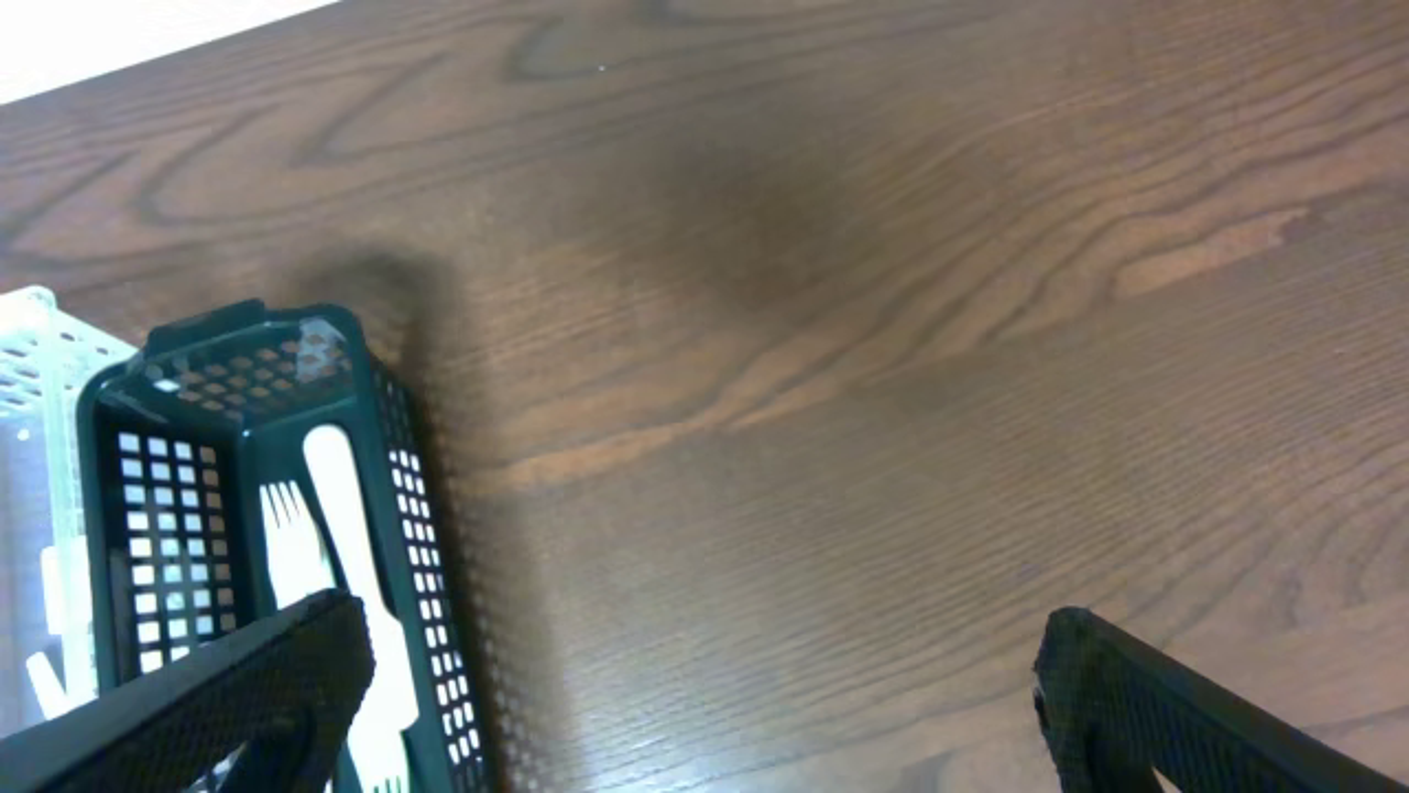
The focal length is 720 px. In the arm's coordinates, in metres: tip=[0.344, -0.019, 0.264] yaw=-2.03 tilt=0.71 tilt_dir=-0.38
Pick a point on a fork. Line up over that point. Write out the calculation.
Fork: at (300, 569)
Where the gripper would land: (734, 611)
Offset right in the image ≈ -0.221 m
Offset up in the image ≈ 0.018 m
Image right, in the arm's axes = (cos(yaw), sin(yaw)) = (cos(-2.03), sin(-2.03)) = (-0.443, -0.896)
Image up, in the arm's axes = (-sin(yaw), cos(yaw)) = (0.896, -0.443)
Move = offset right · image right + offset up · image up = -0.221 · (-0.443, -0.896) + 0.018 · (0.896, -0.443) = (0.114, 0.190) m
Target = tip + move = (0.344, -0.019) + (0.114, 0.190) = (0.458, 0.171) m
Length of the move = √(0.114² + 0.190²) = 0.222 m
Lined up already (within 0.02 m)? 0.222 ≥ 0.02, so no
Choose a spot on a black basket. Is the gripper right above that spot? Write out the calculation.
Black basket: at (199, 415)
Where the gripper would land: (734, 611)
Offset right in the image ≈ -0.266 m
Offset up in the image ≈ 0.092 m
Image right, in the arm's axes = (cos(yaw), sin(yaw)) = (cos(-2.03), sin(-2.03)) = (-0.443, -0.896)
Image up, in the arm's axes = (-sin(yaw), cos(yaw)) = (0.896, -0.443)
Move = offset right · image right + offset up · image up = -0.266 · (-0.443, -0.896) + 0.092 · (0.896, -0.443) = (0.200, 0.198) m
Target = tip + move = (0.344, -0.019) + (0.200, 0.198) = (0.544, 0.179) m
Length of the move = √(0.200² + 0.198²) = 0.281 m
Lined up (within 0.02 m)? 0.281 ≥ 0.02, so no
